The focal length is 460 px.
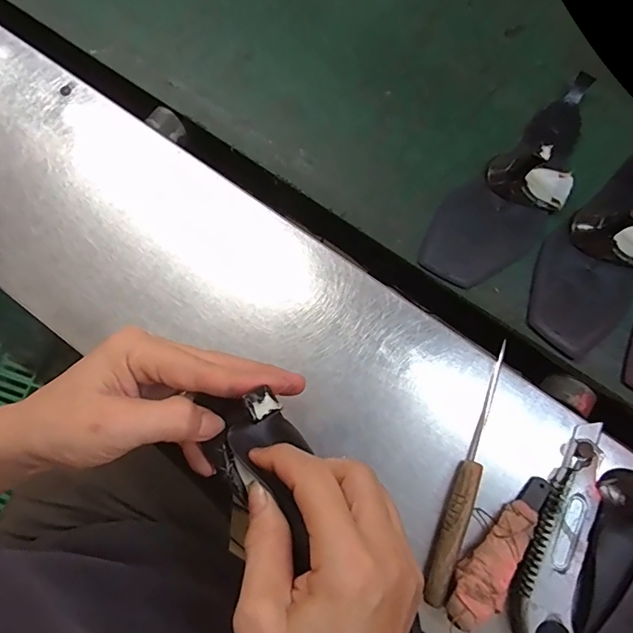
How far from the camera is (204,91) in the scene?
478mm

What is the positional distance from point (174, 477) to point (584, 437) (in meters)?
0.361

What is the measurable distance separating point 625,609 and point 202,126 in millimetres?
522

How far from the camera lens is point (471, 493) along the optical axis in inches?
13.08

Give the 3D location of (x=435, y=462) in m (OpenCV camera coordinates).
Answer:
(0.090, 0.111, 0.350)

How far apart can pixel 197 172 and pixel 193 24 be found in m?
0.198

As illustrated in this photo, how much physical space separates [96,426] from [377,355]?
219mm

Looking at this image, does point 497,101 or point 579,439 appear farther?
point 497,101

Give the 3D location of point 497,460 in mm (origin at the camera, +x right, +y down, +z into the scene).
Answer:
(139, 110, 353)

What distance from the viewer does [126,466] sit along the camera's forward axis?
0.438 m

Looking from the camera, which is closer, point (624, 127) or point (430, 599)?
point (430, 599)

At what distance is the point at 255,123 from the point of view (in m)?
0.461

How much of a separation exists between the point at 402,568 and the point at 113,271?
1.065 ft

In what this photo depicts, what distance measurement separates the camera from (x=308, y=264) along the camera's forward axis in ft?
1.310

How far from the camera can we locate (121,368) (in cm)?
23.9

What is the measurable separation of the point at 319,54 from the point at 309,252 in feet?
0.768

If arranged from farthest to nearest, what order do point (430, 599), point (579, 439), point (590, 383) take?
1. point (590, 383)
2. point (579, 439)
3. point (430, 599)

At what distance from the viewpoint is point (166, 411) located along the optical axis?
0.755ft

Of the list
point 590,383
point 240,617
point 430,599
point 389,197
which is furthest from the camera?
point 389,197

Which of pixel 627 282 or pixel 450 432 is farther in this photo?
pixel 627 282

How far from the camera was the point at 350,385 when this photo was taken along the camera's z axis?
0.368m

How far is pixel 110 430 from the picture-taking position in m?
0.221

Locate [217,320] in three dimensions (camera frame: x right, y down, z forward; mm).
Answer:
(-83, 4, 383)
